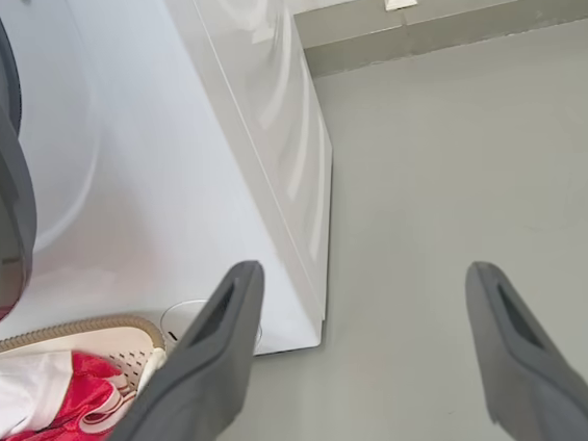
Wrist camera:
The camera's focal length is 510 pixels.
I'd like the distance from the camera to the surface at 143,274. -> The camera is 54.0 cm from the surface at 143,274.
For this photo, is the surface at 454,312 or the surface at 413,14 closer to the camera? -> The surface at 454,312 is closest.
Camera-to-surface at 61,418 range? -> Its depth is about 55.4 cm.
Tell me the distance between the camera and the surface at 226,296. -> Roughly 9.8 cm from the viewpoint.
